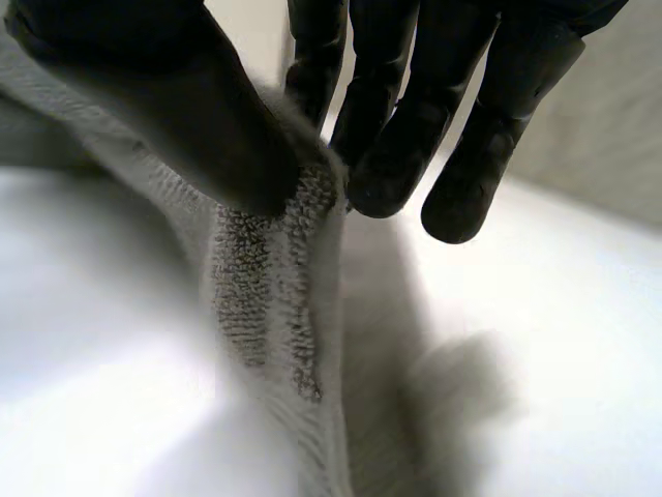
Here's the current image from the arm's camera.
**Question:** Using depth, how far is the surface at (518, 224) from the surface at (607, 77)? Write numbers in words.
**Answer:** Two hundred sixty-seven millimetres.

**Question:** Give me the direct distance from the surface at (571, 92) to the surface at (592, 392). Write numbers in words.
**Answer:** Four hundred ninety-one millimetres.

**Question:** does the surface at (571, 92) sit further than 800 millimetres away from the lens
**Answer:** No.

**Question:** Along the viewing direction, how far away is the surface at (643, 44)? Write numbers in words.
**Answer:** Five hundred twelve millimetres.

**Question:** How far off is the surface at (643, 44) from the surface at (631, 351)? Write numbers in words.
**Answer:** Four hundred forty-five millimetres.

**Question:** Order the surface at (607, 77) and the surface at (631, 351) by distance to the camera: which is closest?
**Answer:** The surface at (631, 351).

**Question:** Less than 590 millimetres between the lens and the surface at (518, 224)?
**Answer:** Yes.

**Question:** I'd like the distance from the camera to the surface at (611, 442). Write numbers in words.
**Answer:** Two hundred thirteen millimetres.

